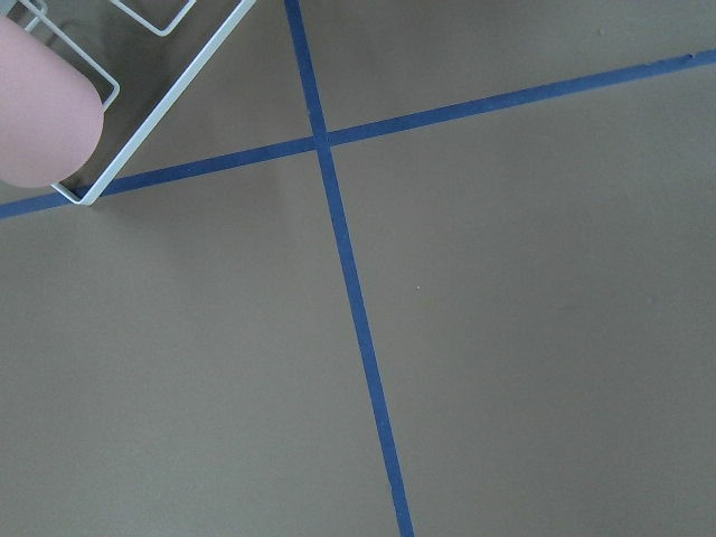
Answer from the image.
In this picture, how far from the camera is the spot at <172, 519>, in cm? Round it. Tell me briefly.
From the lens, the spot at <172, 519> is about 38 centimetres away.
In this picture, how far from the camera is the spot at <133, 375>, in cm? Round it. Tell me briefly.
From the lens, the spot at <133, 375> is about 37 centimetres away.
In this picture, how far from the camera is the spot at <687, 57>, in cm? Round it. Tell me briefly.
From the lens, the spot at <687, 57> is about 36 centimetres away.
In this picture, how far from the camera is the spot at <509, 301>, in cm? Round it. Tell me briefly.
From the lens, the spot at <509, 301> is about 37 centimetres away.
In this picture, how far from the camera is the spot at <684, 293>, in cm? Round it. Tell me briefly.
From the lens, the spot at <684, 293> is about 37 centimetres away.
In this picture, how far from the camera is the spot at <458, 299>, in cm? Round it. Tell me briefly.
From the lens, the spot at <458, 299> is about 37 centimetres away.
